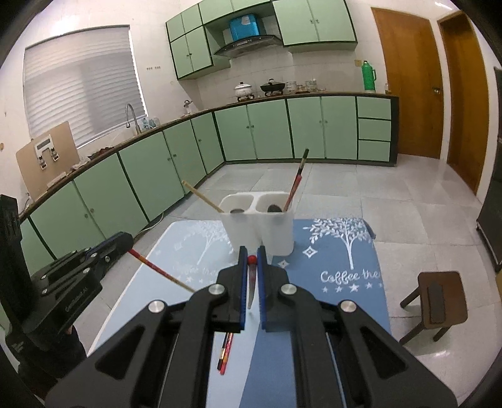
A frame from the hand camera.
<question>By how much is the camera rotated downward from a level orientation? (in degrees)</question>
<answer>32</answer>
